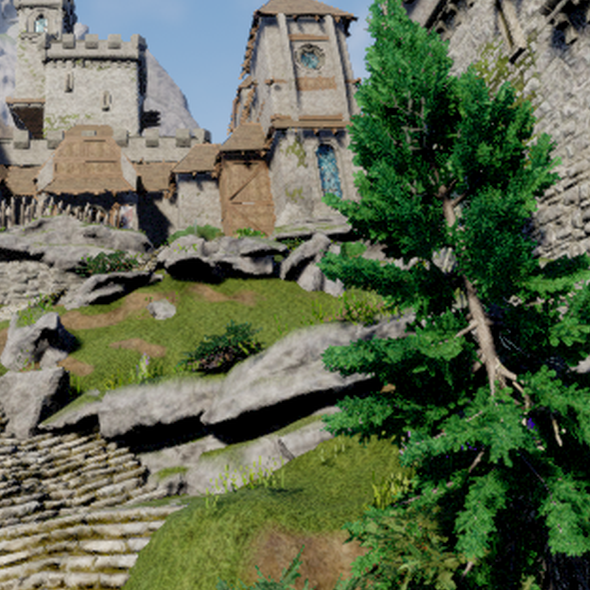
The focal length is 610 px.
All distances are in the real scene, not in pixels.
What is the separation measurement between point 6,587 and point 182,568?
360 cm

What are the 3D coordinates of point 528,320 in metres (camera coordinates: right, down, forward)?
(2.62, 0.21, 7.13)

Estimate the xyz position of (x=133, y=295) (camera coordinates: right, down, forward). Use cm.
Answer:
(-635, -14, 2371)

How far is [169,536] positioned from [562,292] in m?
6.22

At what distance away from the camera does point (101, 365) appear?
19337 millimetres

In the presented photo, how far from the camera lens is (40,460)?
48.5ft

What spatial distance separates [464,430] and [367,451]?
531 cm

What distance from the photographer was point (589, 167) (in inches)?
628

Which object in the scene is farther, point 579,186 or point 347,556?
point 579,186

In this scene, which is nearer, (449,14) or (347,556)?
(347,556)

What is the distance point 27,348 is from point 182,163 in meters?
24.7

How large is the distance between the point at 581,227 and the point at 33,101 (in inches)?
2480

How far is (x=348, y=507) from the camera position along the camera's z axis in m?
9.18

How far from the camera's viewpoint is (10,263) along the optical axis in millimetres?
29129

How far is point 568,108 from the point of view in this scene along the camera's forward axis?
54.2 feet

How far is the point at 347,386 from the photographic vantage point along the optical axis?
1273 cm

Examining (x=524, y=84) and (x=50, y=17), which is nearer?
(x=524, y=84)

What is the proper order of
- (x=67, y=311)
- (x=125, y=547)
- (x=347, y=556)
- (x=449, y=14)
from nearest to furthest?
(x=347, y=556), (x=125, y=547), (x=449, y=14), (x=67, y=311)

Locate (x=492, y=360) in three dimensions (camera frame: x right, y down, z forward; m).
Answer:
(2.29, 0.68, 7.43)

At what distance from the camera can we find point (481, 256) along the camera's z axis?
660 centimetres

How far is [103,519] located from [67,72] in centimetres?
6245

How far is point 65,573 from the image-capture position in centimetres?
1006

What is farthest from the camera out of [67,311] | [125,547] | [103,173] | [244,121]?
[244,121]
